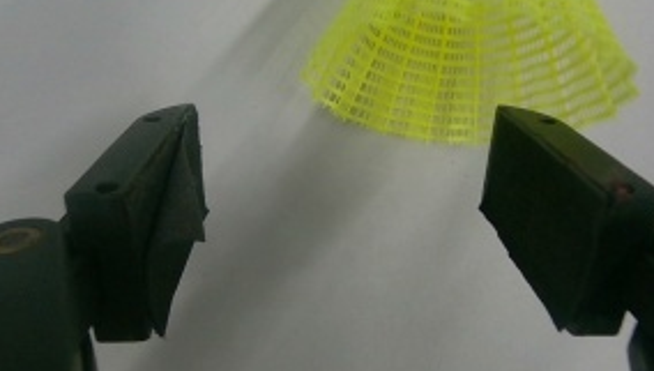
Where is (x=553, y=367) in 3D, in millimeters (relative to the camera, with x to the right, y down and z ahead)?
(70, 56, 155)

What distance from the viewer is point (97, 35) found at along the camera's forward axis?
11.7cm

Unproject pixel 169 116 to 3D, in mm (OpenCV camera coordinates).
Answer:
(-31, -13, 96)

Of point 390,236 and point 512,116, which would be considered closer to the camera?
point 512,116

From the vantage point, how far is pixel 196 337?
0.131 m

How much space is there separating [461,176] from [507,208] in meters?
0.042

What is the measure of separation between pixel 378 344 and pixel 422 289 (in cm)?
2.0

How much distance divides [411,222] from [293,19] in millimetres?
63

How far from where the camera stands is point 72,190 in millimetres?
70

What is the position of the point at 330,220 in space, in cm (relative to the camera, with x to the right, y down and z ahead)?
(0.1, 0.9, 13.4)

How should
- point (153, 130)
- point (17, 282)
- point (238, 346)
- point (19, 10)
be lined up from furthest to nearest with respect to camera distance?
point (238, 346) > point (19, 10) > point (153, 130) > point (17, 282)

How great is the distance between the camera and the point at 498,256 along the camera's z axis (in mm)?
146

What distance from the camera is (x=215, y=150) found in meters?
0.126

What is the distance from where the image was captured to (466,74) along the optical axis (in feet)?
0.425

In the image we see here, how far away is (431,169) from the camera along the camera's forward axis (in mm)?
139

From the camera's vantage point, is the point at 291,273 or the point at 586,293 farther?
the point at 291,273

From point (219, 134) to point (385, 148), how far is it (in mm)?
44

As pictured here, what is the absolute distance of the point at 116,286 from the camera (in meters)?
0.075

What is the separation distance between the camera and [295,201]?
0.433 ft

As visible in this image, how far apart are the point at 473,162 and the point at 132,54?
94 millimetres

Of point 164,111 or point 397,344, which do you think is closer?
point 164,111

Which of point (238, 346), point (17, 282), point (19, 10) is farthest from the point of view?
point (238, 346)

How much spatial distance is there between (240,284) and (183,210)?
4.4 cm
